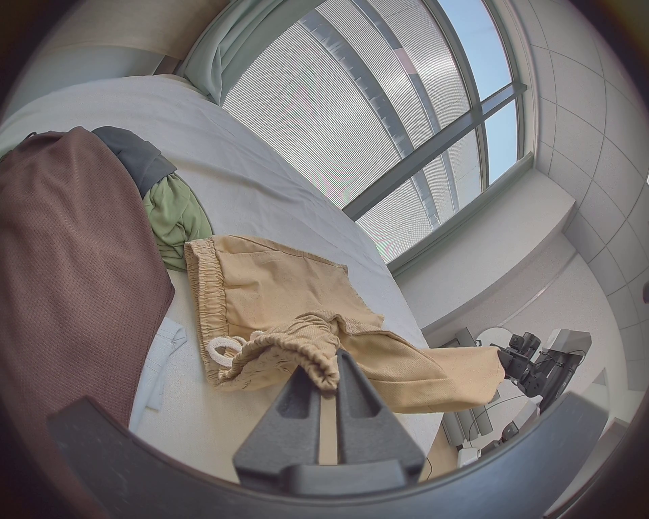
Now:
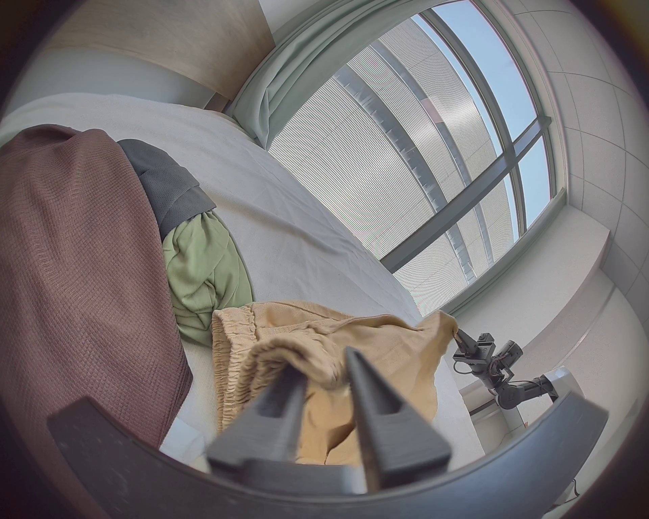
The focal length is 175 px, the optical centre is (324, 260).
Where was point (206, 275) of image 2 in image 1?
[176, 219]
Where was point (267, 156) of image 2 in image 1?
[221, 113]
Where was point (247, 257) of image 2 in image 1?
[207, 207]
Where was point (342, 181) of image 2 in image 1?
[301, 132]
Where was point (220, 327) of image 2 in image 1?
[191, 253]
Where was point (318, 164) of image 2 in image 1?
[275, 115]
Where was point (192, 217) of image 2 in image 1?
[160, 179]
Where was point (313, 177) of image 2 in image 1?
[270, 129]
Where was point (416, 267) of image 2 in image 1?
[377, 215]
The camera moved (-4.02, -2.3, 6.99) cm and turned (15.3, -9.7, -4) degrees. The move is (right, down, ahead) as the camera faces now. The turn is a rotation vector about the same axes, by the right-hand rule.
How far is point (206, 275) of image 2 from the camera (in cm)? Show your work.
In image 1: (176, 219)
Lens distortion: too large to triangulate
Estimated depth ≈ 13.3 cm
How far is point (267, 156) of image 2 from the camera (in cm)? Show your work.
In image 1: (221, 113)
Lens distortion: too large to triangulate
Estimated depth ≈ 76.4 cm
